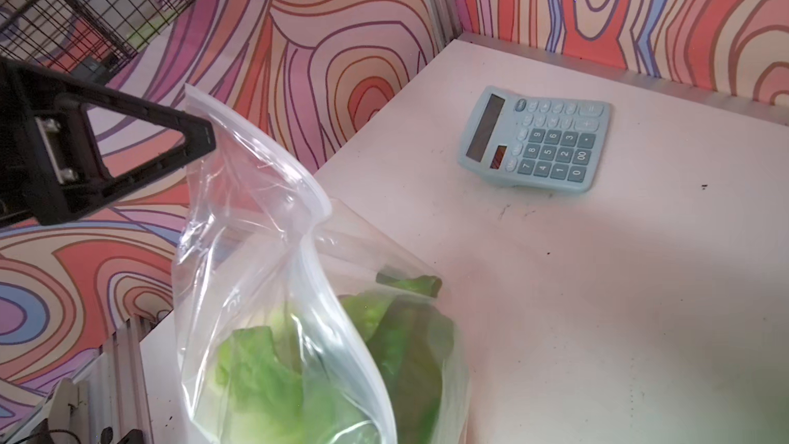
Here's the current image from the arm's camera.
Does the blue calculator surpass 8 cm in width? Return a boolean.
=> true
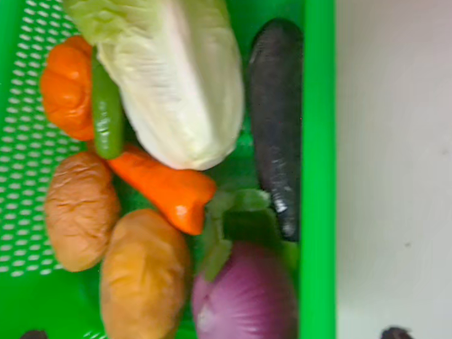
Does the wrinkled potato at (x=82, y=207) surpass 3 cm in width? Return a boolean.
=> true
